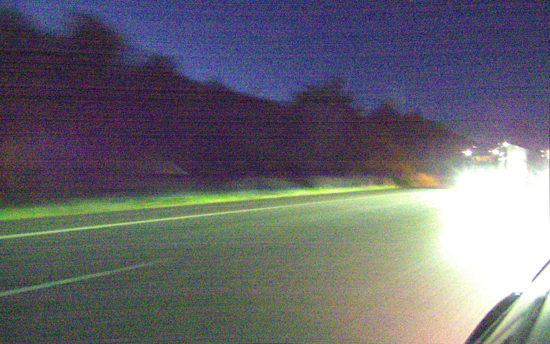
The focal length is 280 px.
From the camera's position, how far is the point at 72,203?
388 inches

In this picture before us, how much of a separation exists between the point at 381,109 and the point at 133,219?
133ft

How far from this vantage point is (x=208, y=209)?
10584 millimetres

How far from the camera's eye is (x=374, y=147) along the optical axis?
1296 inches

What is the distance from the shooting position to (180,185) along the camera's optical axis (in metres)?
12.5

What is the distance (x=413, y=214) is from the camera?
31.3 ft

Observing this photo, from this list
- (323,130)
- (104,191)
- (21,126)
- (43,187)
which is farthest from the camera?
(323,130)

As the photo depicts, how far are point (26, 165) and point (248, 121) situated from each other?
14.3 meters

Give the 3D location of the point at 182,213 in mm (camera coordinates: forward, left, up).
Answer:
(9609, 2992, -1457)

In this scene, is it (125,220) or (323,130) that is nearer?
(125,220)

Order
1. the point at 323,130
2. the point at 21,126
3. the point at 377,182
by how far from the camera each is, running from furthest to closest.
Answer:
the point at 323,130, the point at 377,182, the point at 21,126

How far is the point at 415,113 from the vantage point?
45.6m

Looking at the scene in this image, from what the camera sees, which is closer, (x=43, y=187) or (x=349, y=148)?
(x=43, y=187)

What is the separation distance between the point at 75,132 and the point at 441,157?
53427mm

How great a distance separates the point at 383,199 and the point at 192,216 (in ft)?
31.6

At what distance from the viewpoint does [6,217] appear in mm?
8558

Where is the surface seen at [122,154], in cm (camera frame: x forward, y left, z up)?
(1545, 809, 72)

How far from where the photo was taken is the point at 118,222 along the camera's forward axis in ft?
26.1

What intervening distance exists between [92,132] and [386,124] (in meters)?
36.1

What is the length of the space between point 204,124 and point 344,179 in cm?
1046

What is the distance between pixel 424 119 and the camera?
44265 mm

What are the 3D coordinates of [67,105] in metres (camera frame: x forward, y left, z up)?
(15.85, 11.38, 3.38)
